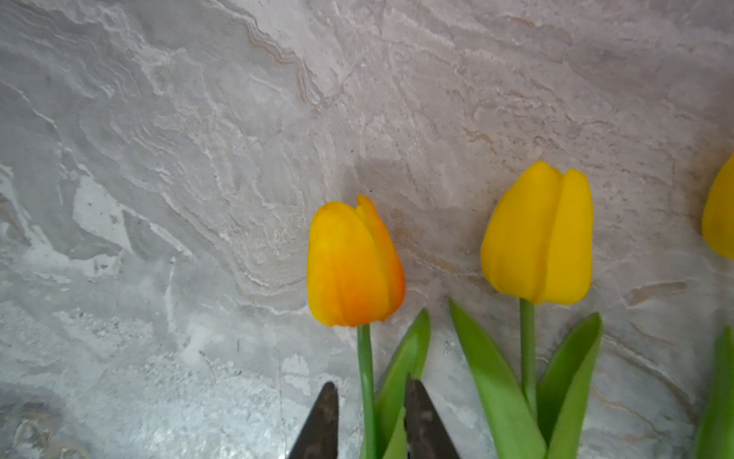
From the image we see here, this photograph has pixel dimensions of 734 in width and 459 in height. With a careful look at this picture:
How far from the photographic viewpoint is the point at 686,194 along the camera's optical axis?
120mm

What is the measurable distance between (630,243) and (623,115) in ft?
0.157

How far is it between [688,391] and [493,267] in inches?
3.77

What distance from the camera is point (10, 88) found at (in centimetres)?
14.8

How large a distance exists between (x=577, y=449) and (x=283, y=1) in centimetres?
20.6

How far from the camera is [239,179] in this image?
0.138 metres

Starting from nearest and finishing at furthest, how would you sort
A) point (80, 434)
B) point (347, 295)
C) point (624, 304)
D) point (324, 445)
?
1. point (324, 445)
2. point (347, 295)
3. point (624, 304)
4. point (80, 434)

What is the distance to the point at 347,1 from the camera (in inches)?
5.22

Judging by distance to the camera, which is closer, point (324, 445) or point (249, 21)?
point (324, 445)

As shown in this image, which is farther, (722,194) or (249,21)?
(249,21)

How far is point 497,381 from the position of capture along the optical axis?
116mm

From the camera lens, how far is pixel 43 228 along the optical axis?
0.147m

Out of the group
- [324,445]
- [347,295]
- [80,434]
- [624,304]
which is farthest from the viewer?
[80,434]

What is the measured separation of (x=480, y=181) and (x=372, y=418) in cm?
9.8

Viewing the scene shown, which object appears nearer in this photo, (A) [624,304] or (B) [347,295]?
(B) [347,295]

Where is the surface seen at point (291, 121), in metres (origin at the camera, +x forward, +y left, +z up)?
(0.136, 0.033, 0.044)

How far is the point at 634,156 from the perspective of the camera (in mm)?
122

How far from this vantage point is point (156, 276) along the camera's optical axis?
0.142 meters

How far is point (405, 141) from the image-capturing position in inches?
5.16

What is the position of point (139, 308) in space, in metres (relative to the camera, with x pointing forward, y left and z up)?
(0.143, 0.101, -0.033)

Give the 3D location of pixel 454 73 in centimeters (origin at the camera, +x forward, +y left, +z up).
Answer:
(12.9, -3.7, 6.1)

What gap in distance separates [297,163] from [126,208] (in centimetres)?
8.0

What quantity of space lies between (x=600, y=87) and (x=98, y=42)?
0.219 metres
